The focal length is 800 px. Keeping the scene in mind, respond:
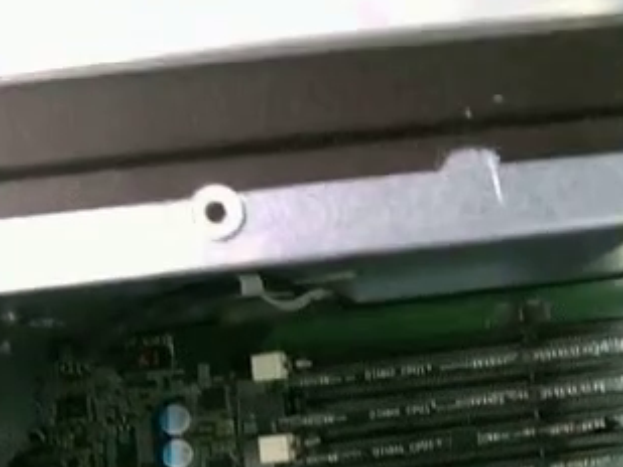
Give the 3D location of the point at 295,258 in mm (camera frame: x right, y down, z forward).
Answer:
(-1, 2, 71)

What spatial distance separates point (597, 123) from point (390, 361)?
149 millimetres

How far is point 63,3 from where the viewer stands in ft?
0.85

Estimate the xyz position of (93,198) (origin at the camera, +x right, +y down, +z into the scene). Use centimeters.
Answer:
(-1.9, -0.3, 7.2)

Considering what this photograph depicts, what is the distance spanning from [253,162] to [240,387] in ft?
0.48

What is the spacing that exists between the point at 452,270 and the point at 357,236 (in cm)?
13.6

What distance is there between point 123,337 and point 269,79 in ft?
0.51

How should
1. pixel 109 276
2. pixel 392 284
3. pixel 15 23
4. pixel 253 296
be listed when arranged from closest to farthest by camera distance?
pixel 109 276
pixel 253 296
pixel 392 284
pixel 15 23

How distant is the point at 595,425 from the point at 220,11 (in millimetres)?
168

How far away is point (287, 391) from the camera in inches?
8.02

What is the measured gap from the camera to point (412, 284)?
0.21m

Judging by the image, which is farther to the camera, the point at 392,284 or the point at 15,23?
the point at 15,23

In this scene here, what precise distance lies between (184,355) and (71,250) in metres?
0.15

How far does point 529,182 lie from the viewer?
0.233 ft

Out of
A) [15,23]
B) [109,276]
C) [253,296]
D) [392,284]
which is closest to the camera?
[109,276]

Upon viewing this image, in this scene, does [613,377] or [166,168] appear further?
[613,377]

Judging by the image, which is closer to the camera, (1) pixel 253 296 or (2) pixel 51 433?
(1) pixel 253 296

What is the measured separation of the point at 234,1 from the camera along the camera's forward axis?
258 mm

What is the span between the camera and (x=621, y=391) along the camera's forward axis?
21.0cm

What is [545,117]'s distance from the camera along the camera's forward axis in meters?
0.07

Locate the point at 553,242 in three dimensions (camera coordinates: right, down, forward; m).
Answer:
(0.023, 0.001, 0.076)

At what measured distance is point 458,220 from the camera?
0.07 metres

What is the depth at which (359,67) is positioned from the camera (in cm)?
7.2
